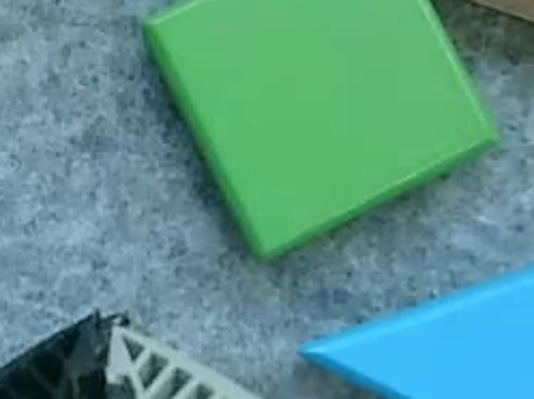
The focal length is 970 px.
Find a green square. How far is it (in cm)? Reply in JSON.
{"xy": [320, 84], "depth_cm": 12.5}
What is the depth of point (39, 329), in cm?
13.5
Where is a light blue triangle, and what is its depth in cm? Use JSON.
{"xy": [502, 344], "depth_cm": 12.3}
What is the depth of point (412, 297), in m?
0.13
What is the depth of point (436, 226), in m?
0.13
